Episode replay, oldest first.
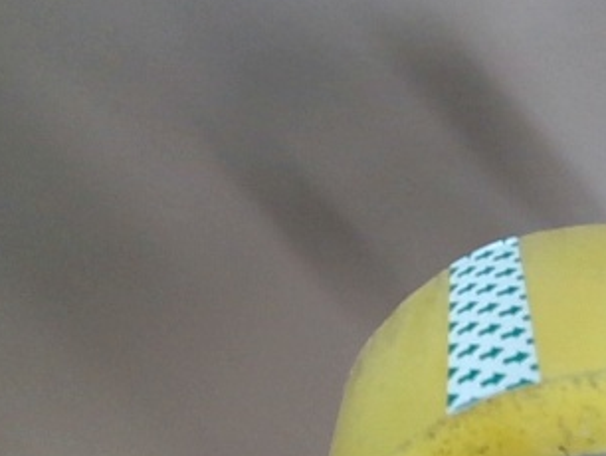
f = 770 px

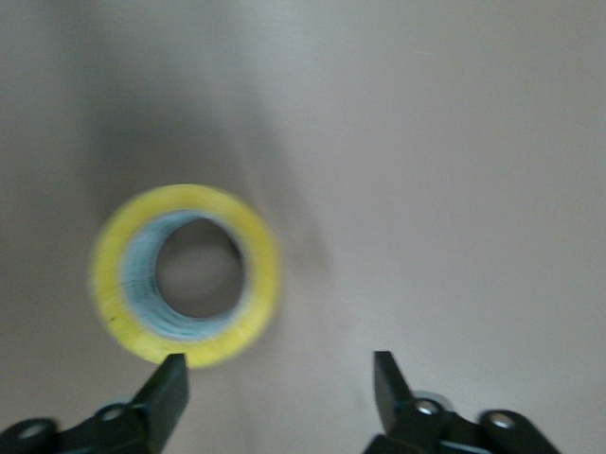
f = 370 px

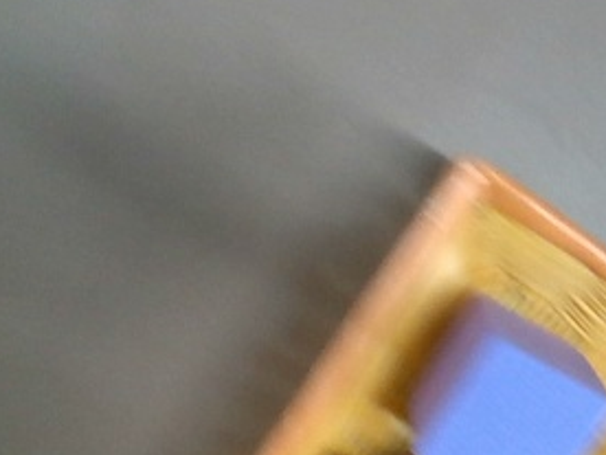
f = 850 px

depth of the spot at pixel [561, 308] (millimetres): 379
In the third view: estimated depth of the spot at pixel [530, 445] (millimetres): 330
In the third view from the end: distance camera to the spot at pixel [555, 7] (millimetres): 338
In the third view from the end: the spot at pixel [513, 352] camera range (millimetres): 115
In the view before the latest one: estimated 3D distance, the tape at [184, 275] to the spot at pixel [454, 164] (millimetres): 217
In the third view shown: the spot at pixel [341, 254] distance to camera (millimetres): 399
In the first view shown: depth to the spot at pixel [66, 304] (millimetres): 420
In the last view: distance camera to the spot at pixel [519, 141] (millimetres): 390
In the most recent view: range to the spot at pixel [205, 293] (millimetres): 404
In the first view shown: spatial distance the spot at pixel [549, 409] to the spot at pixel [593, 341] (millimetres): 13
